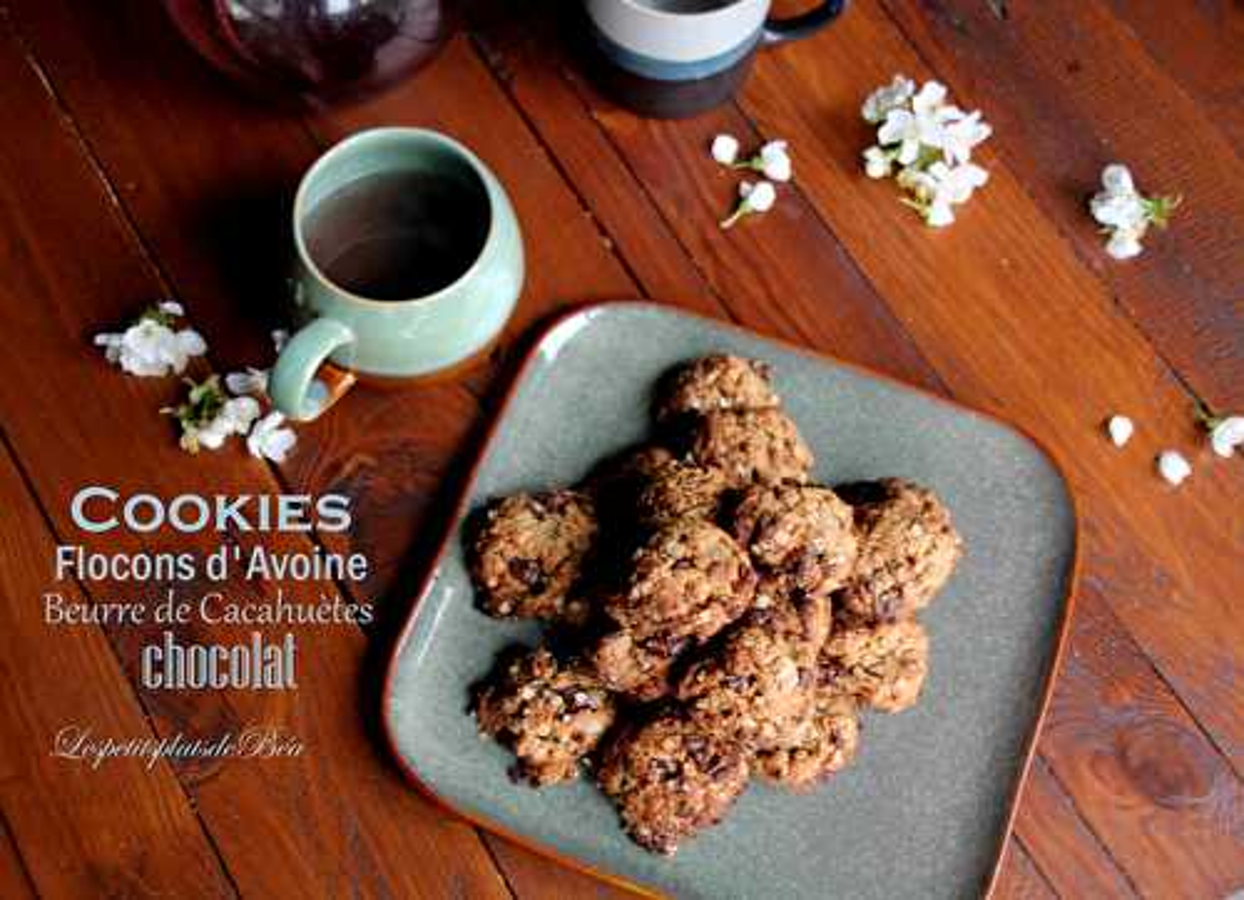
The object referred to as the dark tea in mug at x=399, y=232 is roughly 2.6 inches long.
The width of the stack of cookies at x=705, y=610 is 7.0 inches.
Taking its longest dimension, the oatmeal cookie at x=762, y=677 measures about 2.4 inches.
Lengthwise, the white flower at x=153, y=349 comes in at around 1.6 inches.
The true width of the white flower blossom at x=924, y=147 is 2.3 inches.
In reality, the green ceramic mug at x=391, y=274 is 3.4 inches wide.
